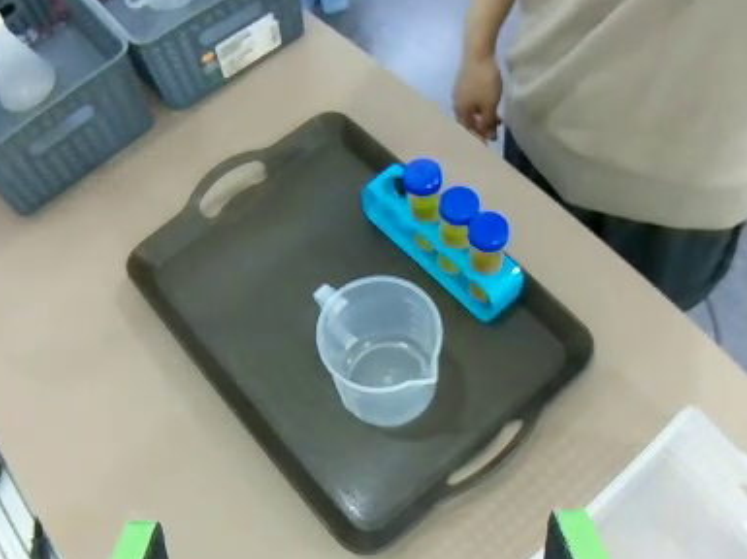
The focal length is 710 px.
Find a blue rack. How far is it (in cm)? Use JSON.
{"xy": [489, 294], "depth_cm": 60.1}
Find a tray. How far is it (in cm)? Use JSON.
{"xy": [274, 226], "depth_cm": 71.7}
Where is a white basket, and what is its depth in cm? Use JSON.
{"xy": [718, 556], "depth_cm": 53.0}
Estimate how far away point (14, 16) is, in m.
0.840
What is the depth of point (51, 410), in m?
0.667
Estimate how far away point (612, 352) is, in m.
0.623
